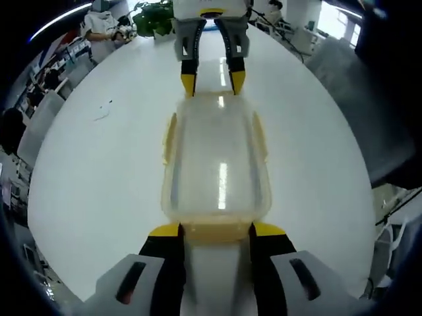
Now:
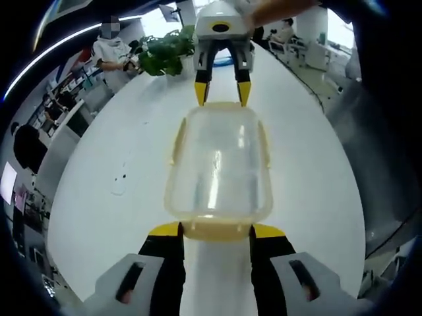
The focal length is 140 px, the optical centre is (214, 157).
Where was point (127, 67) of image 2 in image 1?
[115, 37]
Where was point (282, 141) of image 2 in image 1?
[262, 68]
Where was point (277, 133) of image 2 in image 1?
[257, 64]
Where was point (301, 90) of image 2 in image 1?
[281, 48]
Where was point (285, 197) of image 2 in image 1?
[271, 98]
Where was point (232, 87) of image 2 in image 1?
[217, 41]
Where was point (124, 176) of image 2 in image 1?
[110, 101]
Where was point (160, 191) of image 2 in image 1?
[147, 100]
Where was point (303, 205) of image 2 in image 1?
[289, 106]
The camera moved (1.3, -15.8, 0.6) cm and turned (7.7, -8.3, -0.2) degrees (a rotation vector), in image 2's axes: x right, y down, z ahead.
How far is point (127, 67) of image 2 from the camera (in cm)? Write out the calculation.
Match in image 1: (115, 37)
Lens distortion: too large to triangulate
Estimated depth ≈ 87.5 cm
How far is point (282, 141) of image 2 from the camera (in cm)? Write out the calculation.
Match in image 1: (262, 68)
Lens distortion: too large to triangulate
Estimated depth ≈ 30.1 cm
